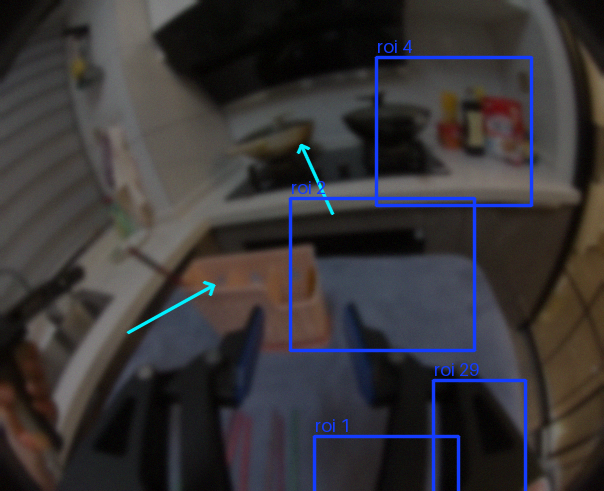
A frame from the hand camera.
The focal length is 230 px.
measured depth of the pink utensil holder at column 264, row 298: 10.6 inches.
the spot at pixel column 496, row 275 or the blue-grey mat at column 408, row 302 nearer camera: The blue-grey mat at column 408, row 302.
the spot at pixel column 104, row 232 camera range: 31.8 inches.
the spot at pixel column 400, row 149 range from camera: 28.3 inches.
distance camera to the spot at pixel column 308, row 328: 12.2 inches.
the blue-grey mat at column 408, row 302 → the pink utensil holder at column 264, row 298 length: 9.3 inches.
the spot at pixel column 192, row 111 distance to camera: 31.6 inches.
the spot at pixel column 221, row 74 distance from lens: 29.8 inches.
